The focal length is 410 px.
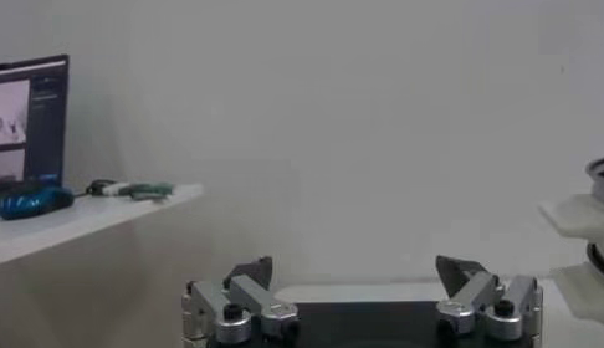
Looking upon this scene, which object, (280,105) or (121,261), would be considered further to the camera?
(121,261)

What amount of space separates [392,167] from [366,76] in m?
0.15

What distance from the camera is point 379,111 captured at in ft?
2.17

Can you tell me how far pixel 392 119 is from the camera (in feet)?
2.16

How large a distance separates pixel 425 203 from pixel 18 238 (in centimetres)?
53.9

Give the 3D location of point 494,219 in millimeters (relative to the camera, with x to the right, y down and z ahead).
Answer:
(312, 74, 638)

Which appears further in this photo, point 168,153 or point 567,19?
point 168,153

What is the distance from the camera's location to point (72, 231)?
43.6 centimetres

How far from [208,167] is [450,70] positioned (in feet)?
1.50

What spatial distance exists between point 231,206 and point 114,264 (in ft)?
0.96

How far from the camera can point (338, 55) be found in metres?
0.67

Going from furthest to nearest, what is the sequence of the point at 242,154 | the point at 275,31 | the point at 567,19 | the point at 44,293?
the point at 44,293
the point at 242,154
the point at 275,31
the point at 567,19

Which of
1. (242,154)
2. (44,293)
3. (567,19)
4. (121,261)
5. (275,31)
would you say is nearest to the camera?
(567,19)

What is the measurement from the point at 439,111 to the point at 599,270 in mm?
391

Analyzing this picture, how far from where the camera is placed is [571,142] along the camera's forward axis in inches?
23.07

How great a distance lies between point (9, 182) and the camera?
2.385 feet

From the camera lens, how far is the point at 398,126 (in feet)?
2.16

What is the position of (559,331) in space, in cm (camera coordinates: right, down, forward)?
(32.2, 19.6, 48.5)

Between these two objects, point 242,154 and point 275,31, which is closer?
point 275,31

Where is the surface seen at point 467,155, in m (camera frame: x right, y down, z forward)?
(0.266, -0.029, 0.634)

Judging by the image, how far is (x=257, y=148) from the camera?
735mm

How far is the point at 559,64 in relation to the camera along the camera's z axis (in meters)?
0.57

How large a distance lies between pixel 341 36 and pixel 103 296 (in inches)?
27.94
